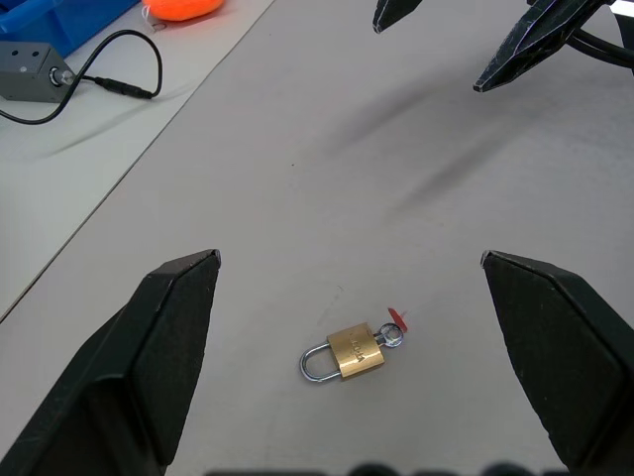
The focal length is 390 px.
Q1. How far should the jaws open to grab the padlock? Answer in a sentence.
A1. Measured across, the padlock comes to 2.3 centimeters.

Q2. What does the padlock measure lengthwise? Answer in a sentence.
A2. Lengthwise, the padlock comes in at around 5.6 centimeters.

